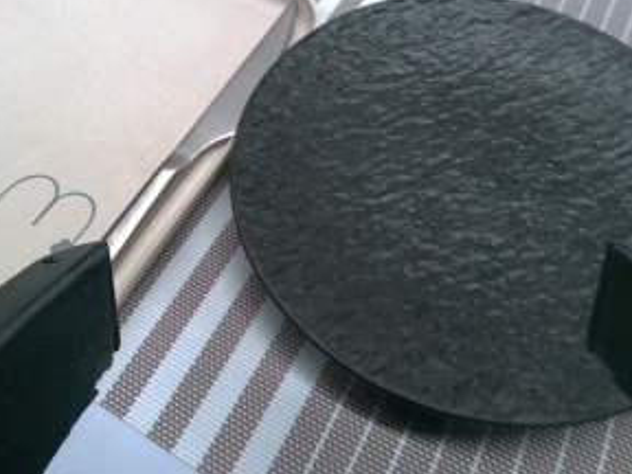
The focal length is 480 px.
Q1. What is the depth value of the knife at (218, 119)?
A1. Around 24.0 centimeters.

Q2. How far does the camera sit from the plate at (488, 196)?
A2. Around 20.3 centimeters.

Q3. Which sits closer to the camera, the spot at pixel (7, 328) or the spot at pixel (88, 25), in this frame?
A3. The spot at pixel (7, 328).

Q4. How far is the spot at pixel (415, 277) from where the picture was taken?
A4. Around 18.5 centimeters.

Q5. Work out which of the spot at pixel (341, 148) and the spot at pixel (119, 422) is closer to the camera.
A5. The spot at pixel (119, 422).

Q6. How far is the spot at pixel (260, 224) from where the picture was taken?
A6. Around 19.0 centimeters.

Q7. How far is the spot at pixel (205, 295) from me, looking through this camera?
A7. Around 19.9 centimeters.

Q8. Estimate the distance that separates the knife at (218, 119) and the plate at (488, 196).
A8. Around 13.5 centimeters.

